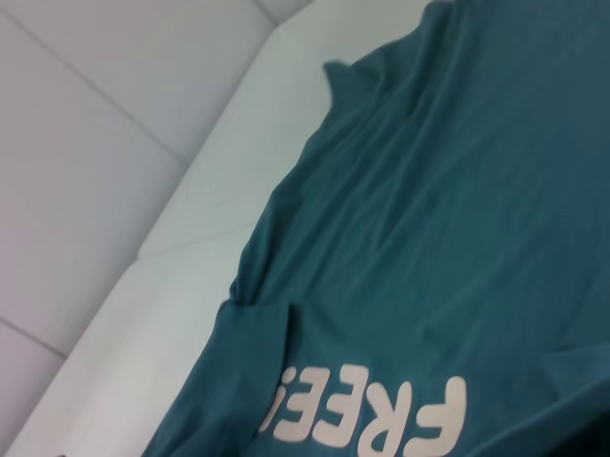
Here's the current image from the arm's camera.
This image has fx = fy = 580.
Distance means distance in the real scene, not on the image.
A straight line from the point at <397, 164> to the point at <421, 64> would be 12.4 cm long.
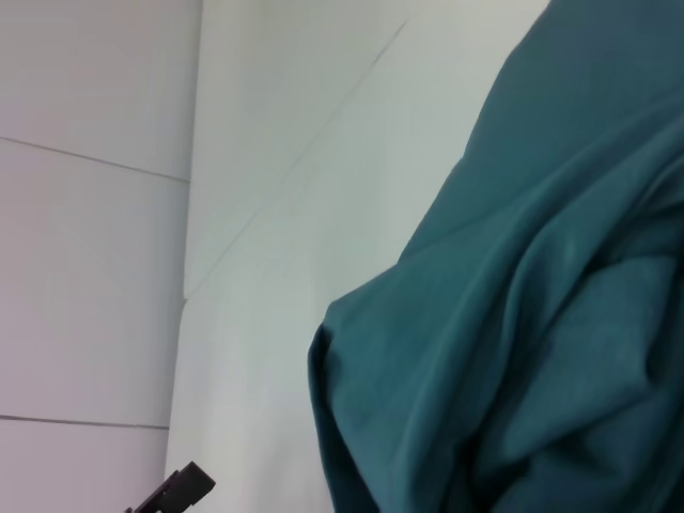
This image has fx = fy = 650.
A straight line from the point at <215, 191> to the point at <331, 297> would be 43.9 cm long.
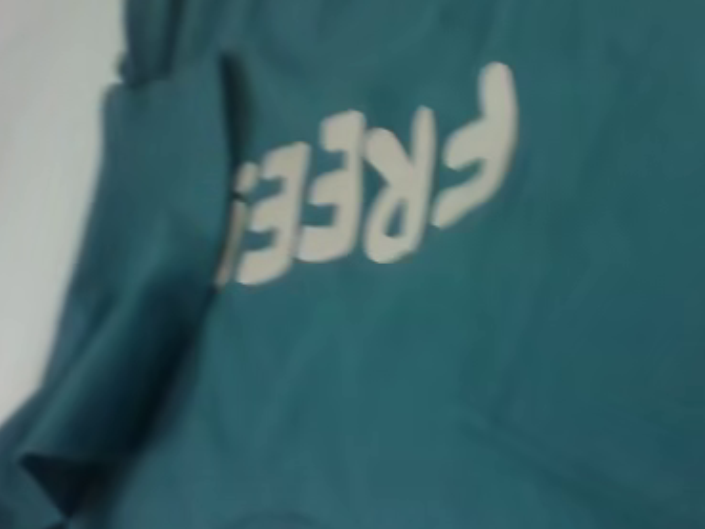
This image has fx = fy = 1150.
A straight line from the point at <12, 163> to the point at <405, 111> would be 43.1 cm long.
